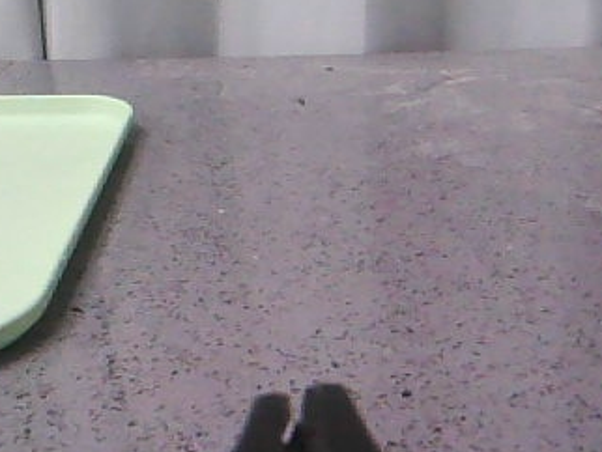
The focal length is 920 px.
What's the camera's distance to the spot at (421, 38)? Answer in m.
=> 0.664 m
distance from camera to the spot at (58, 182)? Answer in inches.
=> 17.2 in
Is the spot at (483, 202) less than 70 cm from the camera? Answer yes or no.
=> yes
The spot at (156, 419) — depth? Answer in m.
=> 0.272 m
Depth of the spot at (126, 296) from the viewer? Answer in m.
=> 0.339 m
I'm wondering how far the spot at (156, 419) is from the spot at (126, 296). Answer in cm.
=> 7.7 cm
